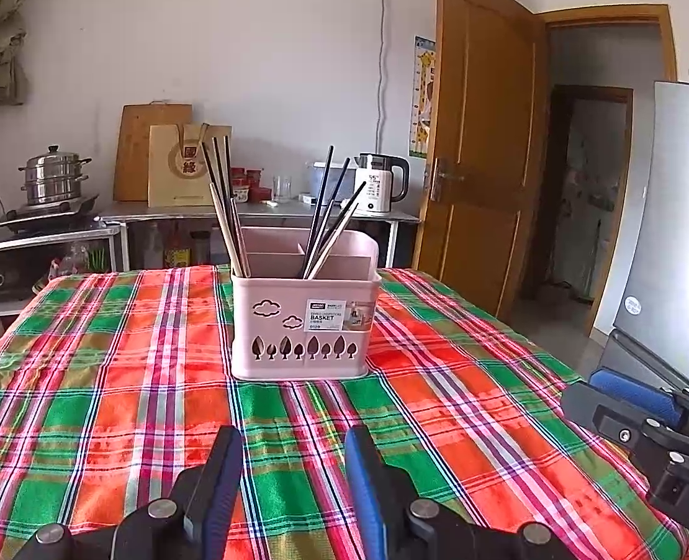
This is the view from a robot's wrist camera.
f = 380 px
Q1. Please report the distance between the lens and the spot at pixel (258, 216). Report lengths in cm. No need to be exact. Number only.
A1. 126

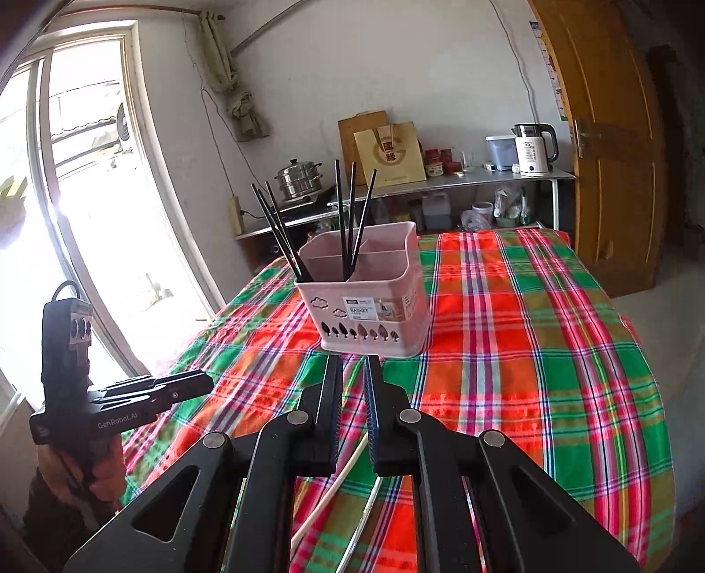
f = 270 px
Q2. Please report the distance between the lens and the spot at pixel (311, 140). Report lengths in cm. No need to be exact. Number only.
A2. 153

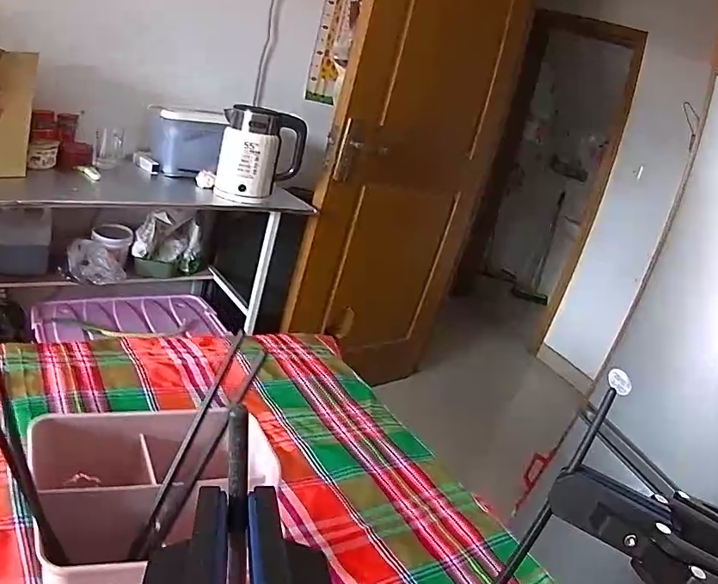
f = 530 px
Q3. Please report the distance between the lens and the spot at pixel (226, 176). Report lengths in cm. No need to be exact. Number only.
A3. 126

